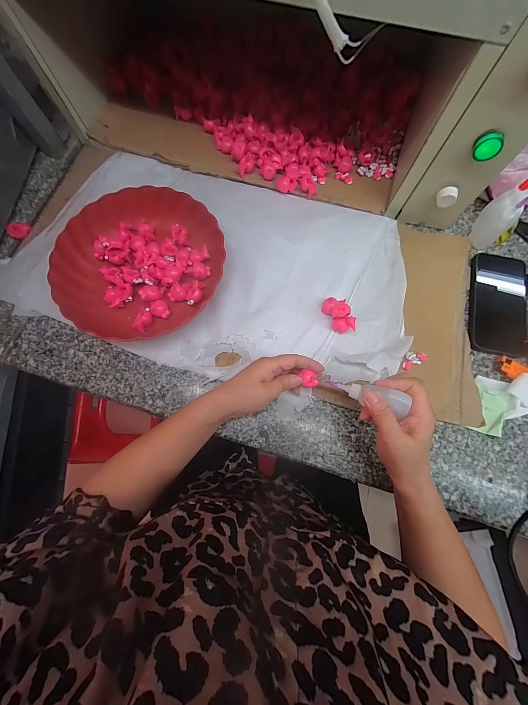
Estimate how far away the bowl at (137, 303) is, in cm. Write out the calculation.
Edges: (49, 260), (225, 260)
Physical span ≈ 26.8 cm
Span in pixels = 225 - 49 = 176 px
Focal length ≈ 260 px
Distance from the camera = focal length · physical span / span in pixels = 260 · 26.8 / 176 = 39.6 cm
